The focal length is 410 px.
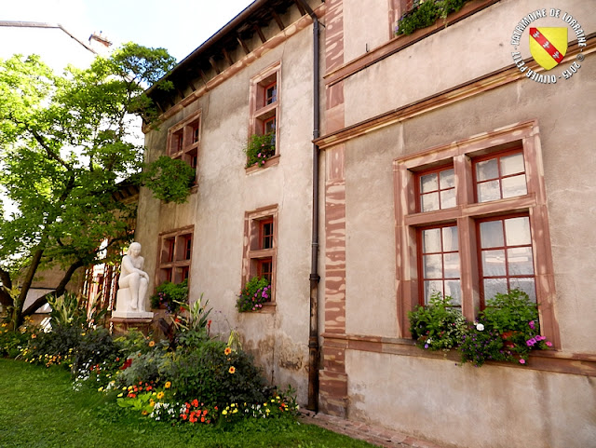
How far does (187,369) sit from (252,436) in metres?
1.24

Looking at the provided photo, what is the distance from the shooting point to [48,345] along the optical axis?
864cm

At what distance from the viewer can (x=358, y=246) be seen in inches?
227

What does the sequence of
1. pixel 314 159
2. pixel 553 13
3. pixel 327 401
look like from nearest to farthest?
pixel 553 13
pixel 327 401
pixel 314 159

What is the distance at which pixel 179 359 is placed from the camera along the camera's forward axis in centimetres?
545

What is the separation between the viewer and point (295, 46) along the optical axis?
25.9 feet

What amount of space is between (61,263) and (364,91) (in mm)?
9367

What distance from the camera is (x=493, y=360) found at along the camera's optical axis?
167 inches

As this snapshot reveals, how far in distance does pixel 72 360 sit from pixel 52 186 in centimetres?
526

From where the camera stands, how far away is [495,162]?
4812mm

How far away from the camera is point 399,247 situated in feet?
17.1

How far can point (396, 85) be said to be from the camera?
5777 millimetres

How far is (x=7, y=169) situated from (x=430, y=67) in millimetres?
10106

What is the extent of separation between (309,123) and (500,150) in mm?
3385

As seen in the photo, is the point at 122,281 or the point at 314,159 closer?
the point at 314,159

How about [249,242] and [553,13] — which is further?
[249,242]

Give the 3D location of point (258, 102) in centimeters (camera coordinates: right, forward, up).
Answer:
(-84, 875, 258)

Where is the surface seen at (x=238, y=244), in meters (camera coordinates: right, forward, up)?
(-1.18, 8.18, -0.41)

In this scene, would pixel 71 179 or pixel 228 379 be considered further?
pixel 71 179

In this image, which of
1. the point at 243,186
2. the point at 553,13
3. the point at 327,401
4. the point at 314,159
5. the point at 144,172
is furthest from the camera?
the point at 144,172

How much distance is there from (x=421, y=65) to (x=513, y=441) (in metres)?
4.55

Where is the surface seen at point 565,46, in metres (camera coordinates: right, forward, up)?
(2.77, 4.25, 1.84)

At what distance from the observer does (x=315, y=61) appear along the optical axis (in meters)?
7.20
